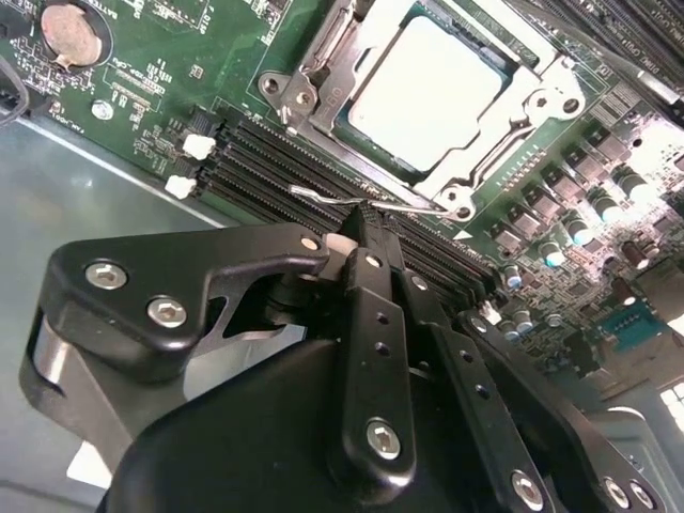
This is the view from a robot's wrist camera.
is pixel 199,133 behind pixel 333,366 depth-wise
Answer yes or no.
Yes
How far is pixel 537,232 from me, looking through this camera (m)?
0.186
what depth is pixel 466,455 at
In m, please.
0.071
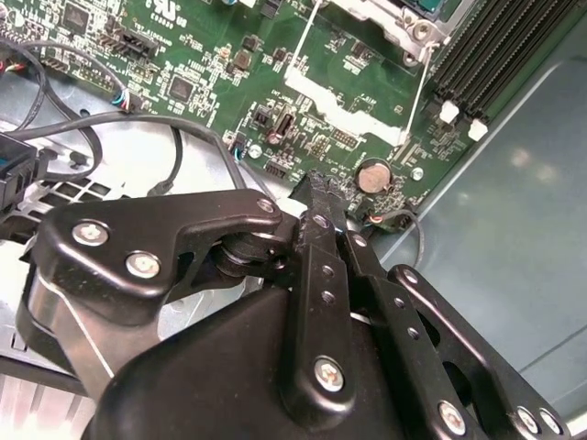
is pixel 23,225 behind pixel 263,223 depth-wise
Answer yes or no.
Yes
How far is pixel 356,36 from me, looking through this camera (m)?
0.184
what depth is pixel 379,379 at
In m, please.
0.076
